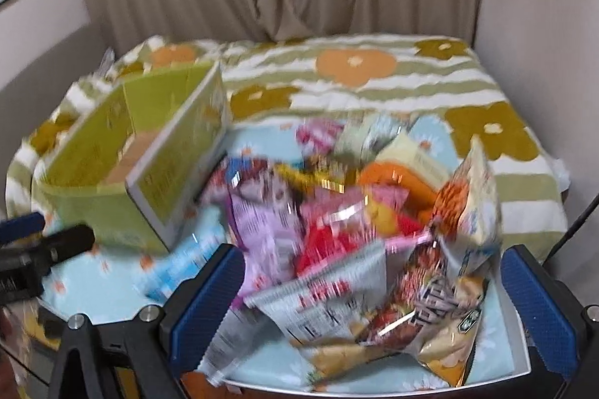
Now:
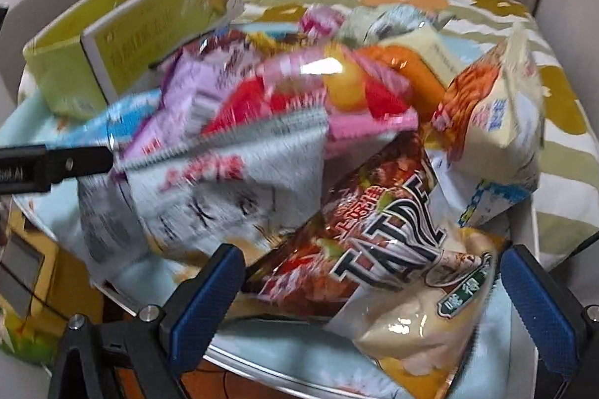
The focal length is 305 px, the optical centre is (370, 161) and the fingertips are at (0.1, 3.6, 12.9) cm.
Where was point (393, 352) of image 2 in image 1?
[436, 356]
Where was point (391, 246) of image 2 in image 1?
[437, 303]
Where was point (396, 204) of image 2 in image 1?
[435, 280]
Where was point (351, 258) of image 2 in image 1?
[417, 313]
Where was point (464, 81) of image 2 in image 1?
[448, 195]
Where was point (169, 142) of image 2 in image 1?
[271, 275]
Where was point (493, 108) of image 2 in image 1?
[470, 218]
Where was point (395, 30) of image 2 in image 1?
[382, 141]
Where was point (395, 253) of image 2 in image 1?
[439, 306]
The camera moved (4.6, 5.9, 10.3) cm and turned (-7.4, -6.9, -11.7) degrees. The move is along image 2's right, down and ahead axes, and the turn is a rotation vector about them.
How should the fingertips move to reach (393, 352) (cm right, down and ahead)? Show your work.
Same point in image 1: (436, 356)
Lens distortion: too large to triangulate
Estimated depth ≈ 11.9 cm
Right of the camera ≈ 1.0 cm
Down from the camera ≈ 8.8 cm
Offset = (right, down, depth) - fingertips = (1.0, 8.8, 11.9) - (0.1, 3.6, 12.9) = (0.9, 5.2, -1.0) cm
Would the fingertips close on that exact spot? no
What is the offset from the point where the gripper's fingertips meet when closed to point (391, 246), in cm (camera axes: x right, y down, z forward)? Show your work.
Same point in image 1: (437, 303)
Lens distortion: large, but it mostly cancels out here
Corrected for the turn = (437, 303) rotated by (7.4, 6.9, 11.7) degrees = (446, 275)
Shift in x = 446 - 391 = 55 px
Pixels from centre = 446 - 370 = 76 px
Depth = (focal length · move right - pixels from centre · move ahead) / shift = (305 · 4.6 - 76 · 10.3) / 55 = (1403 - 782.8) / 55 = 620.2 / 55 = 11.3 cm
Right of the camera = (x - centre x) · depth / focal length = (391 - 370) · 11.3 / 305 = 0.8 cm
Down from the camera = (y - centre y) · depth / focal length = (246 - 161) · 11.3 / 305 = 3.1 cm
Offset = (right, down, depth) - fingertips = (0.8, 3.1, 11.3) - (0.1, 3.6, 12.9) = (0.7, -0.5, -1.6) cm
Would the fingertips close on that exact spot? yes
